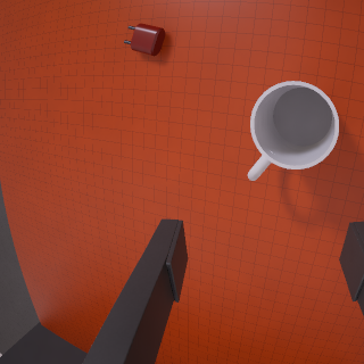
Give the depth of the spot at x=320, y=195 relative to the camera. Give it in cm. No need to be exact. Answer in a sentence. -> The spot at x=320, y=195 is at a depth of 30 cm.
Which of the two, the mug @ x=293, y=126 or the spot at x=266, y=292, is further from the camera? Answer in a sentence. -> Ranking the mug @ x=293, y=126 and the spot at x=266, y=292 by depth, the farther comes out as the spot at x=266, y=292.
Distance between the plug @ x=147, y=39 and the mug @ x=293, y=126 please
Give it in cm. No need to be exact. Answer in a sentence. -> In the real scene, the plug @ x=147, y=39 and the mug @ x=293, y=126 are separated by 19 cm, point to point.
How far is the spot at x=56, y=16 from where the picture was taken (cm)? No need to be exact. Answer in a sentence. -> The spot at x=56, y=16 appears at a camera distance of 40 cm.
